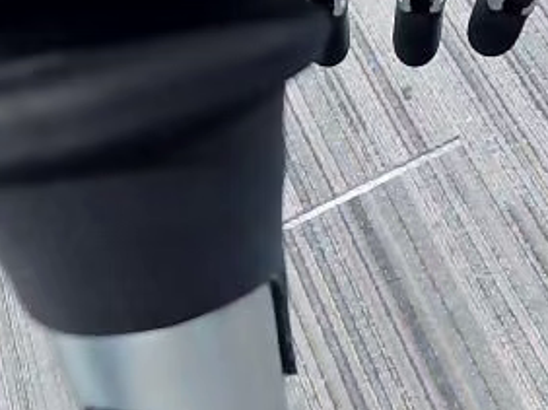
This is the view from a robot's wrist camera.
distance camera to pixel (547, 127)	52.8 cm.
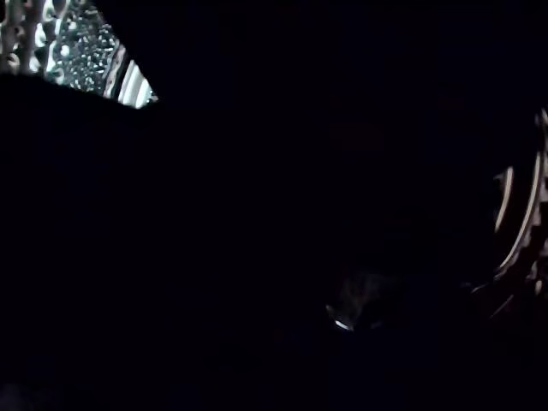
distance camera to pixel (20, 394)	5.6 cm.
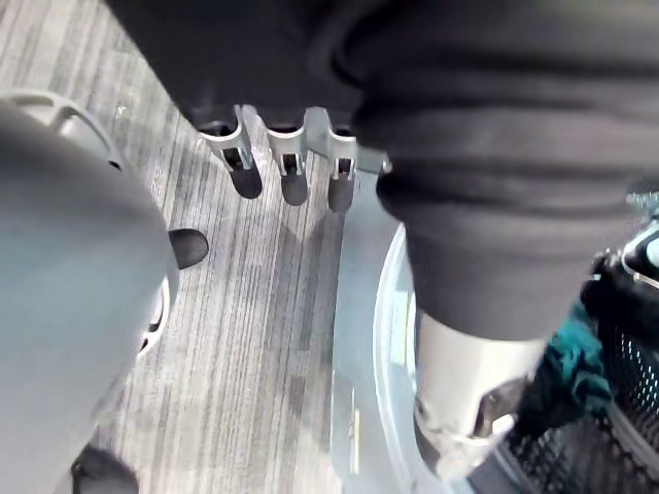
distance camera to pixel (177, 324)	55.0 cm.
